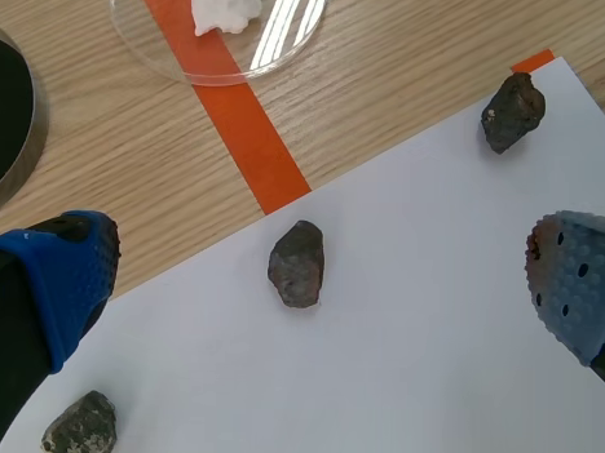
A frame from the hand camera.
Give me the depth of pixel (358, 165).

7.8in

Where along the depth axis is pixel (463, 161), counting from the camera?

7.8in

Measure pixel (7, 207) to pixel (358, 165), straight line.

5.3in

